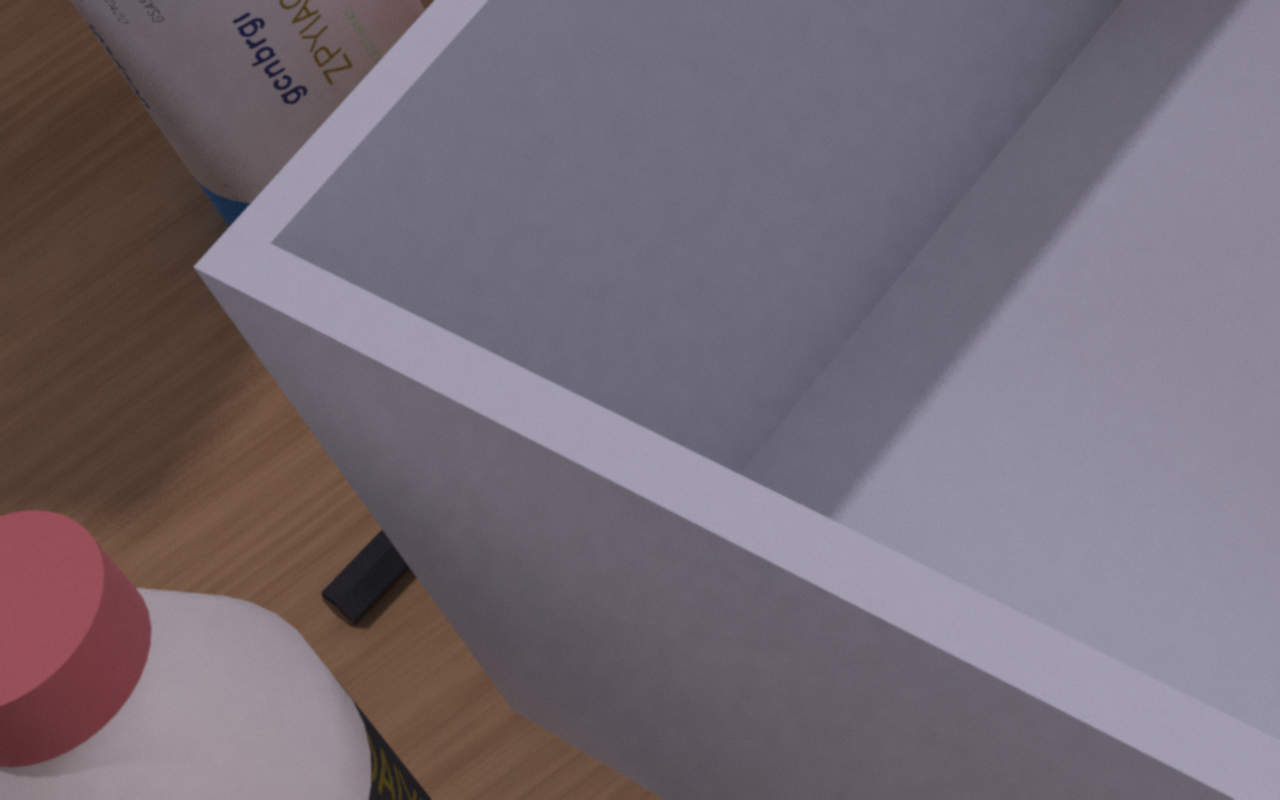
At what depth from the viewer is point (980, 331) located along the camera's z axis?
52.9 cm

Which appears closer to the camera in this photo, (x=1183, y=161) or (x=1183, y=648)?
(x=1183, y=648)

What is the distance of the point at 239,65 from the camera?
562 mm

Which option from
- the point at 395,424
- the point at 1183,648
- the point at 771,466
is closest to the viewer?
the point at 395,424

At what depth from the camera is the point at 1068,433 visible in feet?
1.674

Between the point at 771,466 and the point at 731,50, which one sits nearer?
the point at 731,50

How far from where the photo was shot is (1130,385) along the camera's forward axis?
0.512m

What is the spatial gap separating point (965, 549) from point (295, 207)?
5.26 inches

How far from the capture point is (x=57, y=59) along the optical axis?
66.4 centimetres

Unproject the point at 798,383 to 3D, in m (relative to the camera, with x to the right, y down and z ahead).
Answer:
(0.027, -0.003, 0.532)

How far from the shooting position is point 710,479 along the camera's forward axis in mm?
377

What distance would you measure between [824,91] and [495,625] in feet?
0.340

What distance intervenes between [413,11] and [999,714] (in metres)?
0.272

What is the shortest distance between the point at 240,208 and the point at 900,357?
141 mm

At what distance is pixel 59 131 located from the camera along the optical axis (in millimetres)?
650

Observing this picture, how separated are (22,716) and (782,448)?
0.593ft

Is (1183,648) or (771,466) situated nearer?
(1183,648)

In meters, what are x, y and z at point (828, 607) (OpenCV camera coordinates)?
(0.022, 0.024, 0.366)

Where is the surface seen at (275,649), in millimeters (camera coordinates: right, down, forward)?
(-48, 33, 415)

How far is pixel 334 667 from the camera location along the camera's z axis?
53.8 centimetres

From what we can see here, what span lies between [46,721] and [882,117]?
200 millimetres

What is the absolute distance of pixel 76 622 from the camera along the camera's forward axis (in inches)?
15.07

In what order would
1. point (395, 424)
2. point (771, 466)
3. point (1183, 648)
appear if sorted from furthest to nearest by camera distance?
point (771, 466) → point (1183, 648) → point (395, 424)
